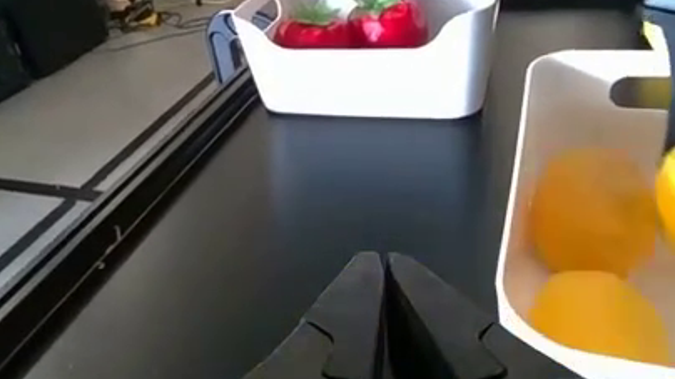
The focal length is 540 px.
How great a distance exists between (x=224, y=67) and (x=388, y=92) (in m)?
0.245

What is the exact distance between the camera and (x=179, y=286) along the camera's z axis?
11.53 inches

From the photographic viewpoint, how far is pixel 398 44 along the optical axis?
1.418 ft

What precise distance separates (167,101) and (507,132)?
2497 mm

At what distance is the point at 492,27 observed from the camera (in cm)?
36.1

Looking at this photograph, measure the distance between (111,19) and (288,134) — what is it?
3.783 metres

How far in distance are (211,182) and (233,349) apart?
148 millimetres

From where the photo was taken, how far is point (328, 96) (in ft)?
1.350

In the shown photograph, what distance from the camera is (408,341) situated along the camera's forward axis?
3.23 inches

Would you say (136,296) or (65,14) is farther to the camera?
(65,14)

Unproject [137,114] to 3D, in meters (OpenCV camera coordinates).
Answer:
(-0.950, -0.358, 2.568)

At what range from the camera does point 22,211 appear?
6.564 feet

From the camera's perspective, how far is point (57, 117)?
8.688 ft

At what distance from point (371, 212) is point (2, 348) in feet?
0.669

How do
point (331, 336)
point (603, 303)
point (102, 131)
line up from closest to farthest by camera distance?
point (331, 336) < point (603, 303) < point (102, 131)

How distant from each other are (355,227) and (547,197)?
4.30 inches

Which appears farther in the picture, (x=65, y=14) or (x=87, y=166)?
(x=65, y=14)

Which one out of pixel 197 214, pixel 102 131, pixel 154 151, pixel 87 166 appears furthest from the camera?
pixel 102 131

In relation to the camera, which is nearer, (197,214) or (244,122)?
(197,214)

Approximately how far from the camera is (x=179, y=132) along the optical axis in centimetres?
40.7

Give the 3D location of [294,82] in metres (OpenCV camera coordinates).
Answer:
(-0.033, -0.082, 0.413)

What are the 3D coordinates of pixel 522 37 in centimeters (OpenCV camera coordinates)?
(17.2, -14.2, 50.2)

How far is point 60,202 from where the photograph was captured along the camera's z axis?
2.009 metres
